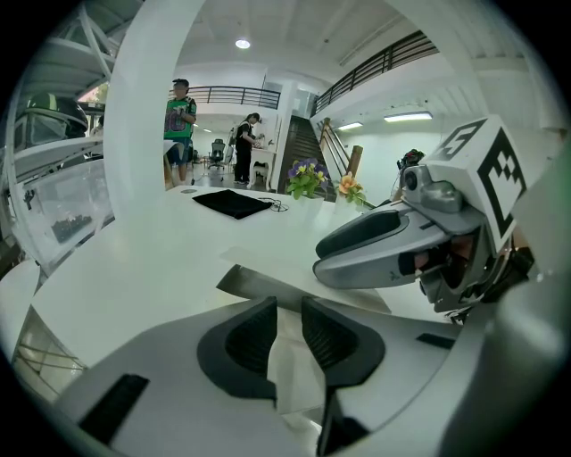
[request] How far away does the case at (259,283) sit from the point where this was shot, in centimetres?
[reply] 16
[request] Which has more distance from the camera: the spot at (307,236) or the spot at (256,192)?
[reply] spot at (256,192)
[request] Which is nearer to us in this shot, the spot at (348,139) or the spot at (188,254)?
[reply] spot at (188,254)
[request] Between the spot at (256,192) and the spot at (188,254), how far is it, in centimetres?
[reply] 41
